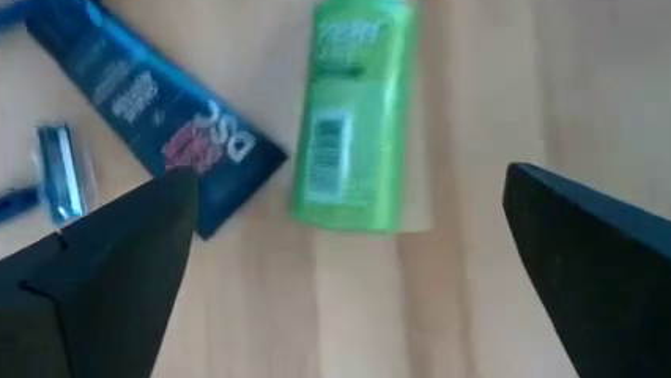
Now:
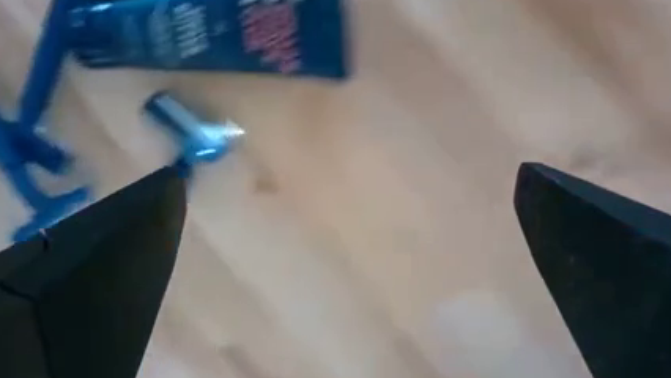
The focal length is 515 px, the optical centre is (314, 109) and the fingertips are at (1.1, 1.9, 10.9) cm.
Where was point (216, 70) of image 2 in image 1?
[128, 144]
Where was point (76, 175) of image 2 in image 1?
out of view
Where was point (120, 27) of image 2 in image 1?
[90, 43]
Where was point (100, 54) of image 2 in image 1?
[56, 41]
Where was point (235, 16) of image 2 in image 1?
[179, 121]
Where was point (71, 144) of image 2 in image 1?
out of view
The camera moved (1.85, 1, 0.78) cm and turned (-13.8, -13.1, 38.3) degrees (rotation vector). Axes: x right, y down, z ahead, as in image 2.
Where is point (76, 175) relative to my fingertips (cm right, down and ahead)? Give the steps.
In image 1: out of view, so can't triangulate
Depth: about 24.5 cm
Right of the camera = (x - centre x) * depth / focal length = (76 - 314) * 24.5 / 515 = -11.3 cm
Down from the camera = (y - centre y) * depth / focal length = (175 - 109) * 24.5 / 515 = 3.1 cm
Offset = (right, down, depth) - fingertips = (-11.3, 3.1, 24.5) - (1.1, 1.9, 10.9) = (-12.4, 1.2, 13.6) cm
Between the fingers? no
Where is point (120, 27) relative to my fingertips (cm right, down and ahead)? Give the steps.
In image 1: (90, 43)
Lens distortion: small
With the camera's turn undone = (90, 43) rotated by (13.8, 13.1, -38.3) degrees = (176, 42)
Parallax in x = 176 - 120 = 56 px
Pixels from centre = 176 - 314 = -138 px
Depth = (focal length * move right - pixels from centre * move ahead) / parallax = (515 * 1.85 - (-138) * 0.78) / 56 = (952.75 - (-107.64)) / 56 = 1060.39 / 56 = 18.9 cm
Right of the camera = (x - centre x) * depth / focal length = (120 - 314) * 18.9 / 515 = -7.1 cm
Down from the camera = (y - centre y) * depth / focal length = (27 - 109) * 18.9 / 515 = -3.0 cm
Offset = (right, down, depth) - fingertips = (-7.1, -3.0, 18.9) - (1.1, 1.9, 10.9) = (-8.2, -4.9, 8.0) cm
Between the fingers? no
